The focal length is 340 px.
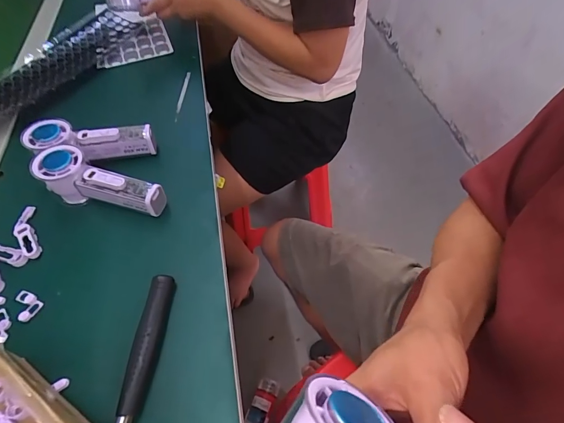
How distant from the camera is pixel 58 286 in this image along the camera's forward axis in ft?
1.251

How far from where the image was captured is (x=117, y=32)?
67.0 cm

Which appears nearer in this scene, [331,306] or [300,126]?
[331,306]

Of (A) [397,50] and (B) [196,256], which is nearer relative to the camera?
(B) [196,256]

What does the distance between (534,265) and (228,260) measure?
819 mm

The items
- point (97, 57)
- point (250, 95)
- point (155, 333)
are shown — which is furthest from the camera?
point (250, 95)

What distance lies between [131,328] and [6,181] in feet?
0.966

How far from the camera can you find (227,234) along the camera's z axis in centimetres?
92.5

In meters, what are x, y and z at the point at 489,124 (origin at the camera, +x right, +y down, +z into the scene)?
(0.739, -0.311, 1.198)

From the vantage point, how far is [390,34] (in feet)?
5.975

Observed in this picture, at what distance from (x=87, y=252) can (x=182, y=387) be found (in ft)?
0.647

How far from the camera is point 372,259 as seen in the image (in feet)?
1.795

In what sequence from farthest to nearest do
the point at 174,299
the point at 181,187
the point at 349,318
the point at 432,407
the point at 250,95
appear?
the point at 250,95 > the point at 349,318 > the point at 181,187 > the point at 174,299 > the point at 432,407

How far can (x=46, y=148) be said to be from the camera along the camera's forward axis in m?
0.427

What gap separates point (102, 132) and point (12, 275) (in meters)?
0.196

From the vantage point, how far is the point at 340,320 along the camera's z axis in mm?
539

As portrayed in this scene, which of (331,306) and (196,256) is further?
(331,306)

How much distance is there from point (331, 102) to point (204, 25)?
0.299m

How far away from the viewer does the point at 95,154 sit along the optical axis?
0.461m

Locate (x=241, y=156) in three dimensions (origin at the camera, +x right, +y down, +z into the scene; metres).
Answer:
(-0.094, -0.130, 0.808)

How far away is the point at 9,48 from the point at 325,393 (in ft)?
4.219

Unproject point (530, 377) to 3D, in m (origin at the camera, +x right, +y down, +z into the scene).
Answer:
(0.174, 0.116, 0.235)

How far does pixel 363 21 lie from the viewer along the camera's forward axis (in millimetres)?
689
